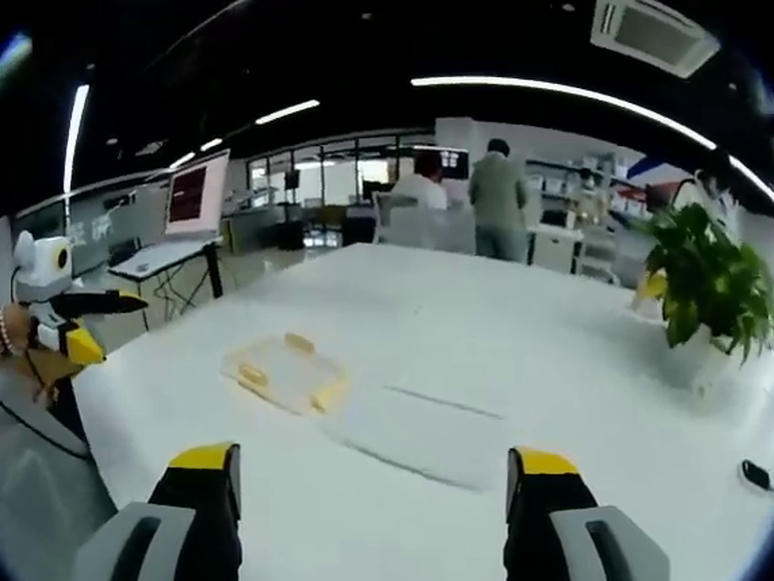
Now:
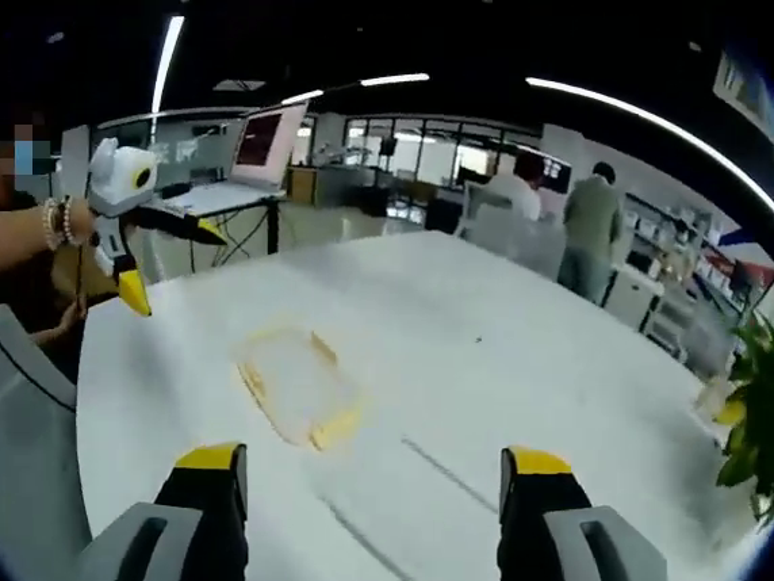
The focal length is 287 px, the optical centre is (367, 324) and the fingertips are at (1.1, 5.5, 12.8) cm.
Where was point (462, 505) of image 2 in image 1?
[455, 418]
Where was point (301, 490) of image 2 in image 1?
[323, 443]
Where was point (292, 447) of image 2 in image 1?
[299, 416]
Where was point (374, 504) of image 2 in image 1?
[384, 435]
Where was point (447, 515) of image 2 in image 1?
[446, 427]
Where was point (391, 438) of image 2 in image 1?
[377, 388]
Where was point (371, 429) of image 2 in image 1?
[358, 387]
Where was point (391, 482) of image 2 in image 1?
[391, 417]
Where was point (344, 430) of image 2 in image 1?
[338, 394]
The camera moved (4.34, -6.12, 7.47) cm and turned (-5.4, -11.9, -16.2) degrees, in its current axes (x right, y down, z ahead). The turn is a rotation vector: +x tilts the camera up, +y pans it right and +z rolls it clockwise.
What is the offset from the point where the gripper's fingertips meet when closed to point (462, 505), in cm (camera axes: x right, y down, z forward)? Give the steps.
In image 1: (455, 418)
Lens distortion: too large to triangulate
Estimated depth ≈ 22.4 cm
Right of the camera ≈ 9.0 cm
Down from the camera ≈ 17.4 cm
From the fingertips = (right, down, depth) - fingertips = (9.0, 17.4, 22.4) - (1.1, 5.5, 12.8) = (7.9, 11.9, 9.6) cm
If I closed now, would that point be between the fingertips? no
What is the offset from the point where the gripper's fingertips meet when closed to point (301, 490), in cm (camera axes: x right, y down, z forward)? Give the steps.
In image 1: (323, 443)
Lens distortion: too large to triangulate
Estimated depth ≈ 22.3 cm
Right of the camera ≈ -6.0 cm
Down from the camera ≈ 15.1 cm
From the fingertips = (right, down, depth) - fingertips = (-6.0, 15.1, 22.3) - (1.1, 5.5, 12.8) = (-7.1, 9.6, 9.5) cm
If I closed now, would that point be between the fingertips? no
